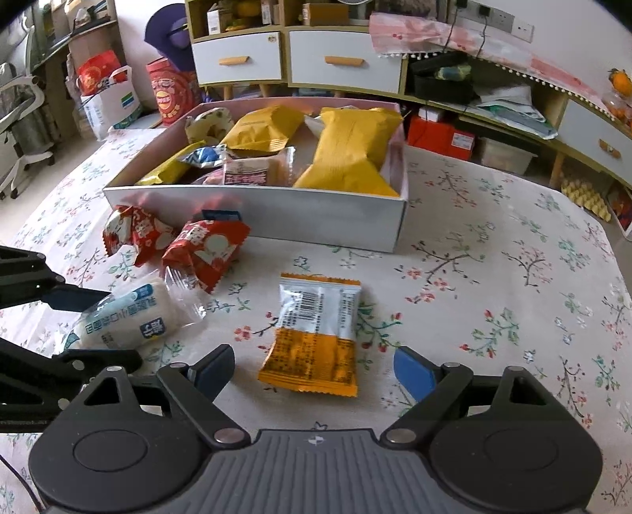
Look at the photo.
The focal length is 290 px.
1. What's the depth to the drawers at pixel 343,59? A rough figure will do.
The distance between the camera and the drawers at pixel 343,59 comes out to 28 inches.
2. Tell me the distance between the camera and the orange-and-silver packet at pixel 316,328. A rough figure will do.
The depth of the orange-and-silver packet at pixel 316,328 is 6 inches.
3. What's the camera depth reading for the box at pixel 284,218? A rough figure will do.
The distance between the camera and the box at pixel 284,218 comes out to 8 inches.
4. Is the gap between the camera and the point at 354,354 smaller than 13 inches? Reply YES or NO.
YES.
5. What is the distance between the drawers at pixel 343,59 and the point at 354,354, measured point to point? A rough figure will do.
Between the drawers at pixel 343,59 and the point at 354,354, the distance is 36 inches.
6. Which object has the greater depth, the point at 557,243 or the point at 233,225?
When the point at 557,243 and the point at 233,225 are compared by camera distance, the farther is the point at 557,243.
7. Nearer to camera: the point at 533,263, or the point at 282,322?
In this photo, of the point at 533,263 and the point at 282,322, the one closer to the camera is the point at 282,322.
